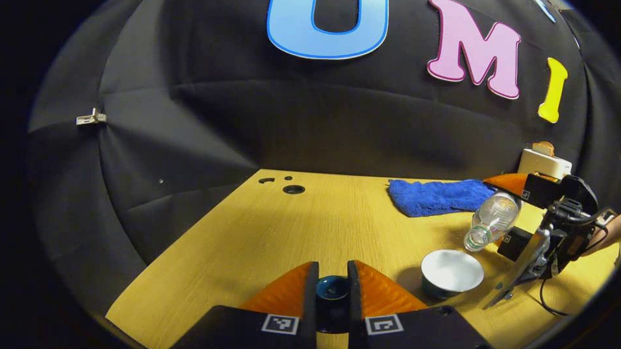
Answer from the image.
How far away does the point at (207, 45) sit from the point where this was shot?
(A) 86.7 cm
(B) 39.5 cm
(B)
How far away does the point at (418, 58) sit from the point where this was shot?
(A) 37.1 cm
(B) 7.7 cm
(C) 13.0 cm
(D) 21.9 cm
(A)
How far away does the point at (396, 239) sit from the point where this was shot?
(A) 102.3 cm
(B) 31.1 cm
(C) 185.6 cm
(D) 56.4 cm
(B)
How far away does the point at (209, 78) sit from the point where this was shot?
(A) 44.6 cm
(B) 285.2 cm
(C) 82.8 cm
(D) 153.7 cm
(A)
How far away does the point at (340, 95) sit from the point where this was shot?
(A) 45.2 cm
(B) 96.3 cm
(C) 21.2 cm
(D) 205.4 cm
(A)
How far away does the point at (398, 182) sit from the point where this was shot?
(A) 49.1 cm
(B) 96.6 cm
(A)
